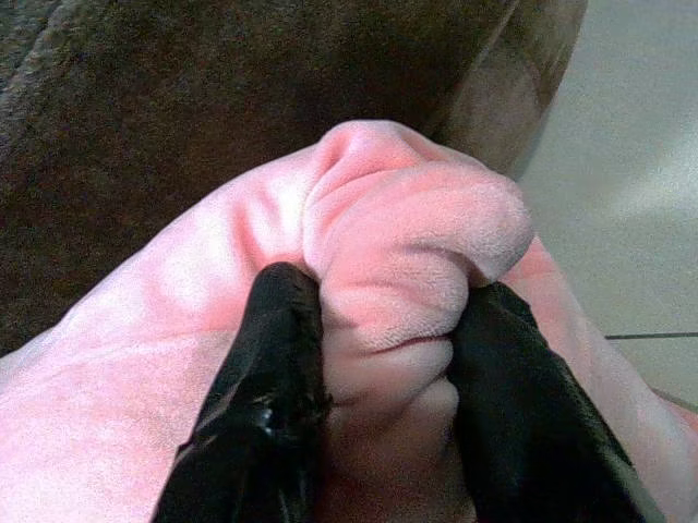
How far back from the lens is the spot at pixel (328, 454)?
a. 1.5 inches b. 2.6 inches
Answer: b
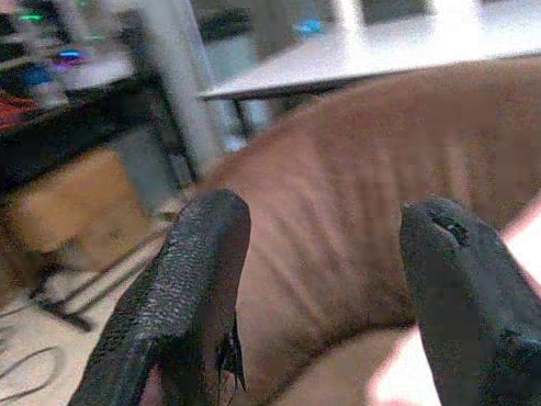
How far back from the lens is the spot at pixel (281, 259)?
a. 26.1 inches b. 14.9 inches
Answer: a
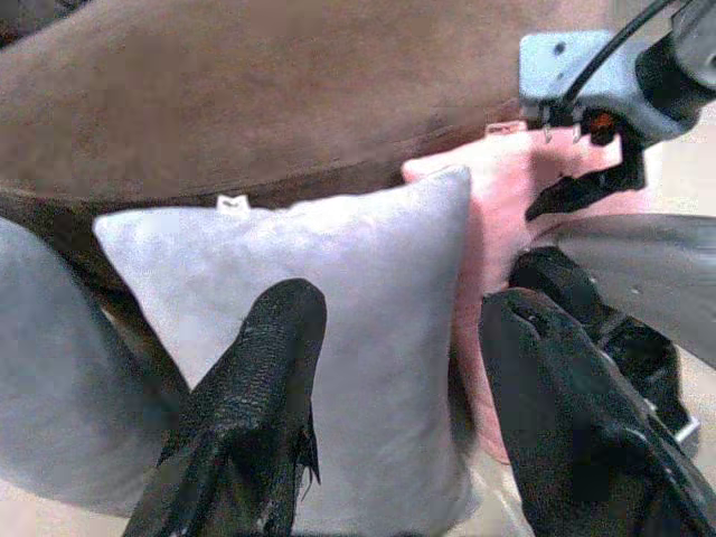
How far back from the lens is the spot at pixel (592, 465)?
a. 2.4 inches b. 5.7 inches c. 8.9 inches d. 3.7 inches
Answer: a
